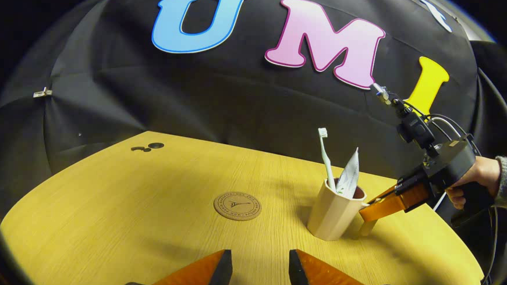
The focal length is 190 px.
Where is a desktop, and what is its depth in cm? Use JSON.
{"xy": [125, 206], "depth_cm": 26.1}
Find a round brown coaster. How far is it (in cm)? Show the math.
Location: (237, 206)
Edges: (213, 206), (261, 206)
Apparent size = 261 - 213 = 48 px
Physical size: about 9.4 cm
Distance from the camera = focal length * physical size / apparent size = 190 * 9.4 / 48 = 37.2 cm
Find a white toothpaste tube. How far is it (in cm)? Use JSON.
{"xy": [349, 168], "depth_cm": 29.6}
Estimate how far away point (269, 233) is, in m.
0.297
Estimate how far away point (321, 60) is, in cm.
44.9
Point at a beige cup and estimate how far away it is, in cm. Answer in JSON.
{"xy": [333, 212], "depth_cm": 27.1}
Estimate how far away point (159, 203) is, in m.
0.302
